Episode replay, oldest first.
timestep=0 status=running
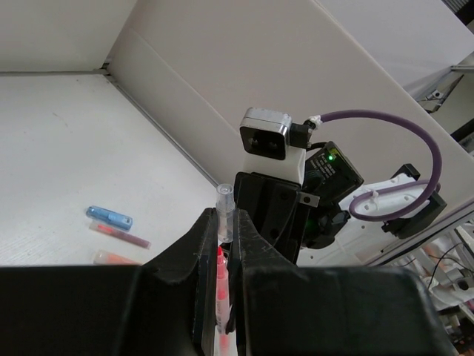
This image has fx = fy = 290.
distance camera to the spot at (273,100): 32.0 inches
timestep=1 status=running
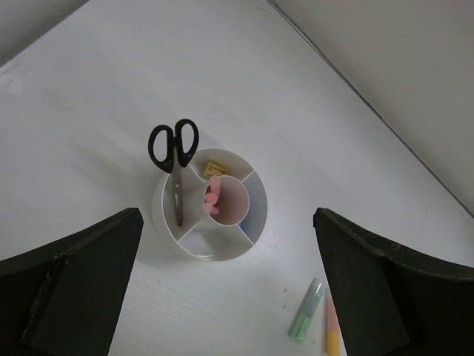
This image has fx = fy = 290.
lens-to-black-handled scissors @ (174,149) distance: 13.1 inches
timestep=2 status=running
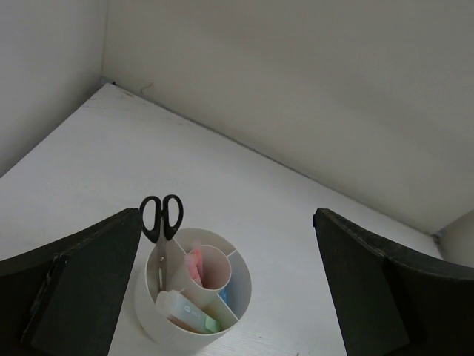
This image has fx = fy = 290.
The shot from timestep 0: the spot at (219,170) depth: 37.1 inches
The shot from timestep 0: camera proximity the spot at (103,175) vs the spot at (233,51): the spot at (103,175)
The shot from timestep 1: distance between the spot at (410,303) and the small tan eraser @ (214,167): 14.7 inches
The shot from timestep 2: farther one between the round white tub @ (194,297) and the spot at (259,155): the spot at (259,155)
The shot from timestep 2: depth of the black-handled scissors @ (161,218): 14.9 inches
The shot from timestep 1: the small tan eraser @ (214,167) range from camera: 16.9 inches
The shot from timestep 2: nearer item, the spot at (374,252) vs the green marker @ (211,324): the spot at (374,252)
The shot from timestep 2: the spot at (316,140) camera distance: 31.5 inches
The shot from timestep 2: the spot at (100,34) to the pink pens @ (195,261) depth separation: 12.0 inches
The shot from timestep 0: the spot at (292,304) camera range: 1.2 inches
